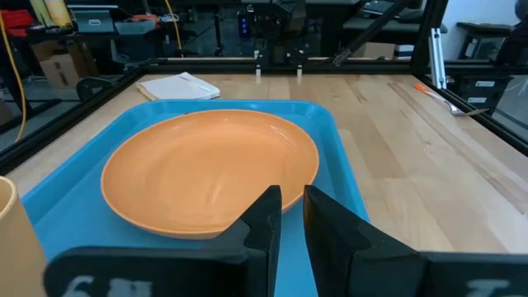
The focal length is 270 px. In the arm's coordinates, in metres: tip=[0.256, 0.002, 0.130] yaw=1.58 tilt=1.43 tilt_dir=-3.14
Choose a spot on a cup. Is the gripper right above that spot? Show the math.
Cup: at (22, 259)
Going straight down, the gripper lands: below the picture
Error right in the picture: about -0.154 m
Error up in the picture: about 0.021 m
Picture right, in the arm's axes = (cos(yaw), sin(yaw)) = (cos(1.58), sin(1.58)) = (-0.009, 1.000)
Picture up, in the arm's axes = (-sin(yaw), cos(yaw)) = (-1.000, -0.009)
Move = error right * picture right + error up * picture up = -0.154 * (-0.009, 1.000) + 0.021 * (-1.000, -0.009) = (-0.020, -0.154) m
Target = tip + move = (0.256, 0.002) + (-0.020, -0.154) = (0.236, -0.152) m
Distance to move = sqrt((-0.020)^2 + (-0.154)^2) = 0.155 m
Lined up (within 0.02 m)? 0.155 >= 0.02, so no
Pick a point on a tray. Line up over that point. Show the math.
Tray: at (74, 219)
Going straight down, the gripper lands: below the picture
Error right in the picture: about -0.213 m
Error up in the picture: about 0.127 m
Picture right, in the arm's axes = (cos(yaw), sin(yaw)) = (cos(1.58), sin(1.58)) = (-0.009, 1.000)
Picture up, in the arm's axes = (-sin(yaw), cos(yaw)) = (-1.000, -0.009)
Move = error right * picture right + error up * picture up = -0.213 * (-0.009, 1.000) + 0.127 * (-1.000, -0.009) = (-0.125, -0.214) m
Target = tip + move = (0.256, 0.002) + (-0.125, -0.214) = (0.131, -0.212) m
Distance to move = sqrt((-0.125)^2 + (-0.214)^2) = 0.248 m
Lined up to begin with (within 0.02 m)? 0.248 >= 0.02, so no
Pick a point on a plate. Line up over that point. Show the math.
Plate: at (187, 173)
Going straight down, the gripper lands: below the picture
Error right in the picture: about -0.111 m
Error up in the picture: about 0.205 m
Picture right, in the arm's axes = (cos(yaw), sin(yaw)) = (cos(1.58), sin(1.58)) = (-0.009, 1.000)
Picture up, in the arm's axes = (-sin(yaw), cos(yaw)) = (-1.000, -0.009)
Move = error right * picture right + error up * picture up = -0.111 * (-0.009, 1.000) + 0.205 * (-1.000, -0.009) = (-0.204, -0.113) m
Target = tip + move = (0.256, 0.002) + (-0.204, -0.113) = (0.052, -0.111) m
Distance to move = sqrt((-0.204)^2 + (-0.113)^2) = 0.233 m
Lined up to begin with (within 0.02 m)? 0.233 >= 0.02, so no
